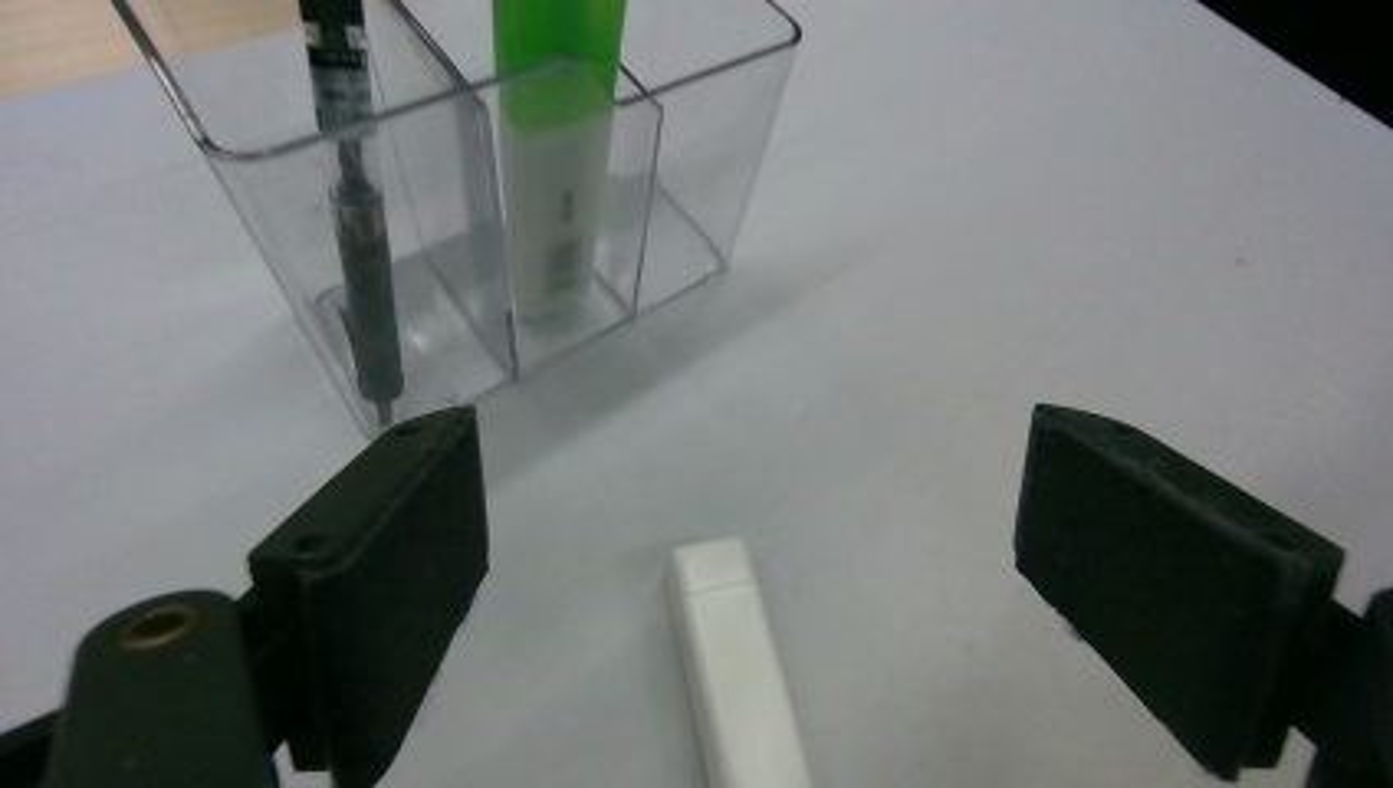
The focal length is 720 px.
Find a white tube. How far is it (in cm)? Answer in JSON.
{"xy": [737, 668], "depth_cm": 15.8}
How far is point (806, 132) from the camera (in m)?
0.285
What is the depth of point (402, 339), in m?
0.160
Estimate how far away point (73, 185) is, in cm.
22.2
